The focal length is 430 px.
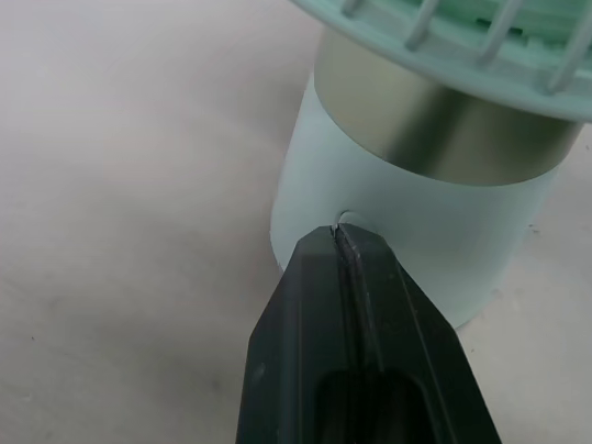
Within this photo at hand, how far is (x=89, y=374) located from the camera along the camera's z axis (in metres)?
0.111

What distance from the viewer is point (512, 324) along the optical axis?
0.130m

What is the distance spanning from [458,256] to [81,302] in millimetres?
101

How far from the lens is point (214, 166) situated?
15.6 centimetres

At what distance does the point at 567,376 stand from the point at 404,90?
0.100 metres

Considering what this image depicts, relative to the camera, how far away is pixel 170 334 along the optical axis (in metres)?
0.118

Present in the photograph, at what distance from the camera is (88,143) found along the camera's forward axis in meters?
0.157

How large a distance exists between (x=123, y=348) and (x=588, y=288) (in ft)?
0.478

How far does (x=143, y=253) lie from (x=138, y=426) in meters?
0.049

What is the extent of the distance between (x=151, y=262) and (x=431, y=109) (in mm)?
92

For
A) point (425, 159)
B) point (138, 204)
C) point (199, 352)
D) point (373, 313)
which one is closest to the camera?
point (373, 313)

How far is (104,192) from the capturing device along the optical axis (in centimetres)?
14.5

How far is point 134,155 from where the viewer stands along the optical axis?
0.156m

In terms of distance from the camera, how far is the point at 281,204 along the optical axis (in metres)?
0.129

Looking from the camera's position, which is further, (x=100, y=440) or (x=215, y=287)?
(x=215, y=287)

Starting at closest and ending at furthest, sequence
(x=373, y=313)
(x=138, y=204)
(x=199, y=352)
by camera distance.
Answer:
(x=373, y=313), (x=199, y=352), (x=138, y=204)

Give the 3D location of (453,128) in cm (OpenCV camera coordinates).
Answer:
(3.0, -1.8, 8.0)

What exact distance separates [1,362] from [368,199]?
0.100 meters

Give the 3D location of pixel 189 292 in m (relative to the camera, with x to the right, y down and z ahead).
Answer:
(-0.031, 0.020, 0.127)

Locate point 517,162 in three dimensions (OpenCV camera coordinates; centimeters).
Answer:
(4.6, -1.2, 8.6)

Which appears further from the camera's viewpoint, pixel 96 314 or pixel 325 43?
pixel 96 314

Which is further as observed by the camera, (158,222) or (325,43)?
(158,222)

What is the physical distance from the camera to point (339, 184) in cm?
9.9
